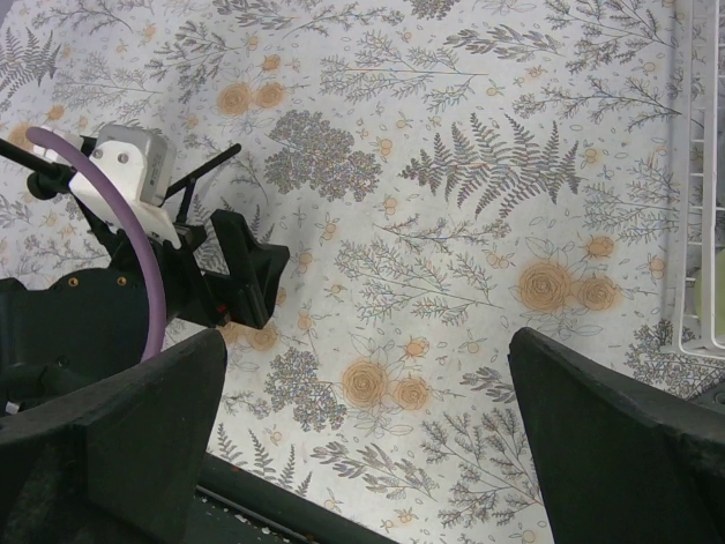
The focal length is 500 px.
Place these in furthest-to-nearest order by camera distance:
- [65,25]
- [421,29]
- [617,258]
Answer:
[65,25], [421,29], [617,258]

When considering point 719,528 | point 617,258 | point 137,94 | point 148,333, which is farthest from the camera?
point 137,94

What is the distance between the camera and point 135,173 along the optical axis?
28.7 centimetres

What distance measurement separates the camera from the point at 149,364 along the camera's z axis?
11.3 centimetres

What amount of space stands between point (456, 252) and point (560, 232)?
0.088 m

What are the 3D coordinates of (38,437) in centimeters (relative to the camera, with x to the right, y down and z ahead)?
(-4.6, 2.3, 7.1)

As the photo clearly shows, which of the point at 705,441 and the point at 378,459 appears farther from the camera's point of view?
the point at 378,459

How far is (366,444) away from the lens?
0.419 m

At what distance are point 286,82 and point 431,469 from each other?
40.0 cm

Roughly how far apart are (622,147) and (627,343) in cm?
16.7

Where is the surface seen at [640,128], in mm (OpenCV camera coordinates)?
(237, -122, 421)

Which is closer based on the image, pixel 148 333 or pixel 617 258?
pixel 148 333

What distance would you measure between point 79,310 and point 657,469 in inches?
9.91

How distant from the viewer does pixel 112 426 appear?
0.086m

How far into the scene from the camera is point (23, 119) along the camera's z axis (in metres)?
0.605

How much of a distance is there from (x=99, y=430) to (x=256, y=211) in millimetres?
427

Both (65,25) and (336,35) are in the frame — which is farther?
(65,25)

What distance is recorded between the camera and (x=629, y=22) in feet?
1.458

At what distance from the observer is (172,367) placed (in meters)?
0.112

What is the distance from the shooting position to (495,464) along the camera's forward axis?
0.391 meters

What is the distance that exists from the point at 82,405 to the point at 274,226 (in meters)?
0.406

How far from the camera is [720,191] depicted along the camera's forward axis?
1.109 ft

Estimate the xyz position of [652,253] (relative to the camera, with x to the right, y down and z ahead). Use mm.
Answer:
(234, -15, 397)
